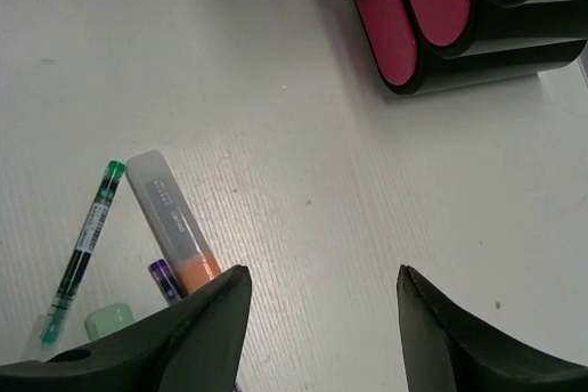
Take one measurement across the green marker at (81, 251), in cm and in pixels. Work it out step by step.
Physical span ≈ 11.7 cm
Edges: (41, 352), (118, 162)
Apparent span = √((118 − 41)² + (352 − 162)²) = 205 px
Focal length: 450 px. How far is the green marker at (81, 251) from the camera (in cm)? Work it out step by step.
Distance = focal length × physical span ÷ apparent span = 450 × 11.7 ÷ 205 = 25.7 cm
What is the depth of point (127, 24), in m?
0.300
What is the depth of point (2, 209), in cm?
25.3
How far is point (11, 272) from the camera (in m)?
0.249
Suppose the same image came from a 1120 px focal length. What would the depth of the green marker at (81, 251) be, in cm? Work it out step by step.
Distance = focal length × physical span ÷ apparent span = 1120 × 11.7 ÷ 205 = 63.9 cm
